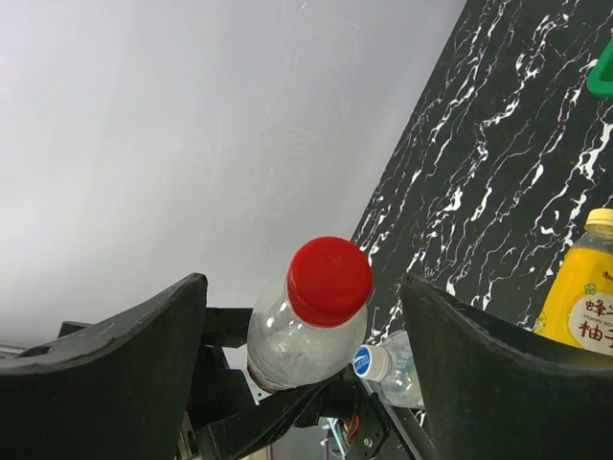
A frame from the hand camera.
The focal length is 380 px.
**Give the 3D coordinates of the yellow juice bottle relative to the camera origin, in centimeters, with the axis convention x right, y down, z forward.**
(23.1, 7.4, 32.3)

